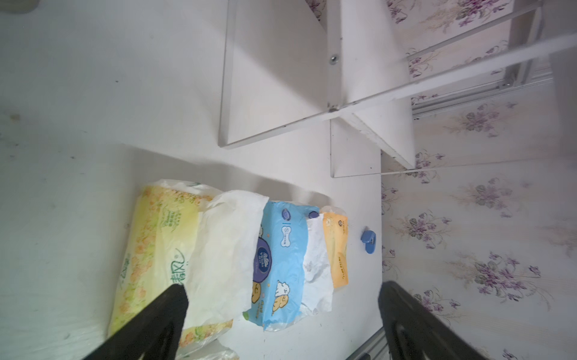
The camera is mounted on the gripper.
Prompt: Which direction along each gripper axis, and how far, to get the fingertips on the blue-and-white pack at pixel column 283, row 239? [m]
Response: left: 0.002 meters, down: 0.082 meters, forward: 0.122 meters

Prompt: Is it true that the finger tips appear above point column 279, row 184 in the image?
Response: no

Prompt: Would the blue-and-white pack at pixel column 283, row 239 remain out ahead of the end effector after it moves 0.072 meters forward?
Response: yes

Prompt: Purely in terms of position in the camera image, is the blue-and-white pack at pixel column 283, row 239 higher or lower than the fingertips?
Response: higher

